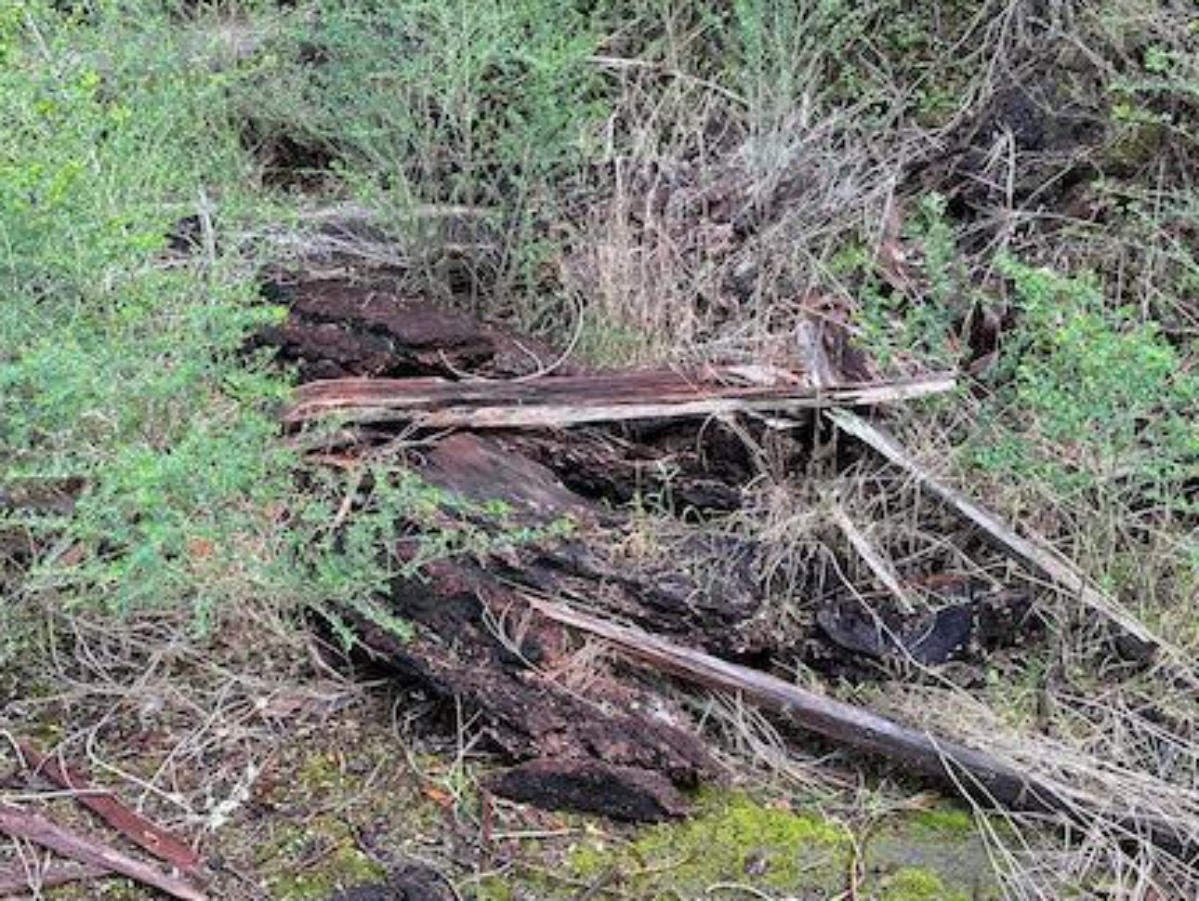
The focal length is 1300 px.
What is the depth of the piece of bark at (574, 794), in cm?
227.5
